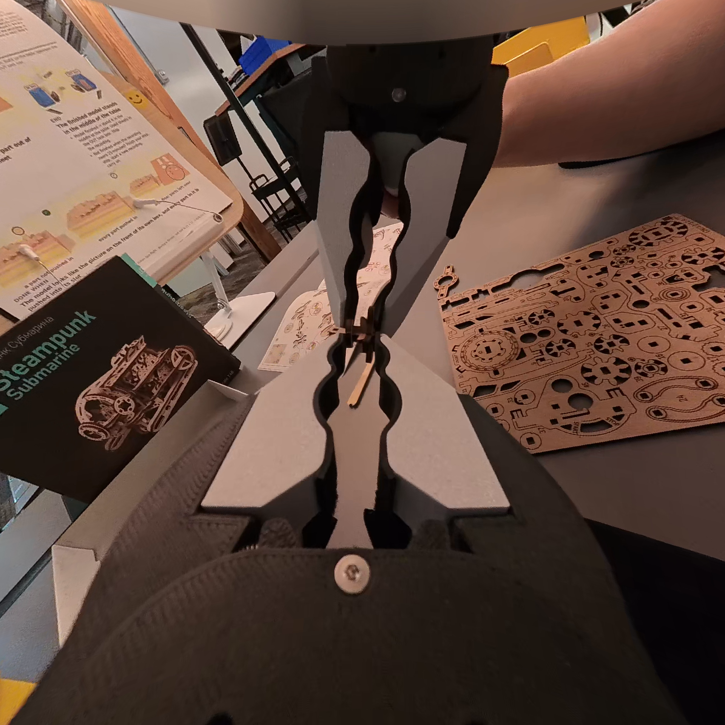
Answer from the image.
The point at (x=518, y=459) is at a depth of 0.07 meters.
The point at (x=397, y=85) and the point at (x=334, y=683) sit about 0.19 meters from each other.
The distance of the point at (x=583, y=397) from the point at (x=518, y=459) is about 0.13 meters.
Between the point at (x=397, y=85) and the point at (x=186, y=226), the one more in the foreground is the point at (x=397, y=85).
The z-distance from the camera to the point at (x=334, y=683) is 0.04 meters.
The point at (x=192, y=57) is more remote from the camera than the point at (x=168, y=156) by 3.59 meters.
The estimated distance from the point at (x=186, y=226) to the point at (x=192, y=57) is 5.62 meters.
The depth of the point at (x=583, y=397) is 0.17 meters.
